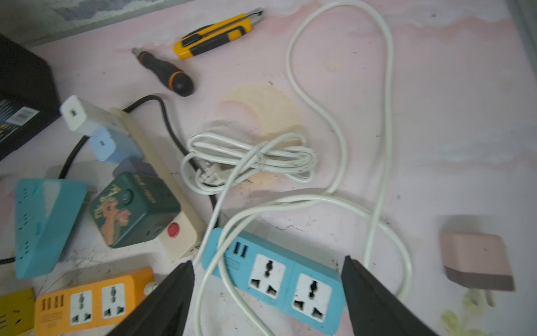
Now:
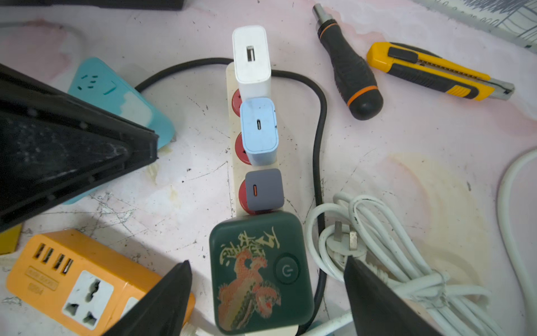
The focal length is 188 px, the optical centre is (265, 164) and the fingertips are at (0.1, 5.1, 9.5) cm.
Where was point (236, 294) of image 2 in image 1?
[109, 225]
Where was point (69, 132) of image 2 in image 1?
out of view
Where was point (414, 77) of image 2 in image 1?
[207, 46]
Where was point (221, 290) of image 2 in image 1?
[102, 229]
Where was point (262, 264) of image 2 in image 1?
[115, 204]
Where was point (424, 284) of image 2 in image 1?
[246, 157]
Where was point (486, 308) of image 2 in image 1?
[302, 142]
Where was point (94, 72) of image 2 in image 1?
[24, 187]
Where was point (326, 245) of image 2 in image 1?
[199, 178]
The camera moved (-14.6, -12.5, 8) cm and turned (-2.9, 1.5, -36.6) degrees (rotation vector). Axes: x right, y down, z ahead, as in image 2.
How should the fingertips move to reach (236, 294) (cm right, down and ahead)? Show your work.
Match in image 1: (109, 225)
Lens distortion: small
Without the rotation = (109, 225) rotated by (2.9, -1.5, 36.6) degrees = (98, 108)
Disparity in y = 108 - 294 = -186 px
Pixels from centre = 108 - 164 = -56 px
Depth = (focal length · move down - pixels from centre · move ahead) / disparity = (188 · (-12.5) - (-56) · 8) / (-186) = (-2350 - (-448)) / (-186) = -1902 / (-186) = 10.2 cm
Right of the camera ≈ -1.6 cm
Down from the camera ≈ 6.6 cm
From the fingertips = (right, down, depth) - fingertips = (-1.6, 6.6, 10.2) - (0.1, 5.1, 9.5) = (-1.7, 1.5, 0.7) cm
If I closed now, would that point be between the fingertips? maybe
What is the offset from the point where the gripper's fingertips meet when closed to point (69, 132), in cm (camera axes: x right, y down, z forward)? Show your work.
Match in image 1: out of view, so can't triangulate
Depth by eye ≈ 8.4 cm
Right of the camera = (x - centre x) · depth / focal length = (69 - 265) · 8.4 / 188 = -8.8 cm
Down from the camera = (y - centre y) · depth / focal length = (132 - 164) · 8.4 / 188 = -1.4 cm
From the fingertips = (right, down, depth) - fingertips = (-8.8, -1.4, 8.4) - (0.1, 5.1, 9.5) = (-8.9, -6.5, -1.1) cm
If I closed now, would that point be between the fingertips? no
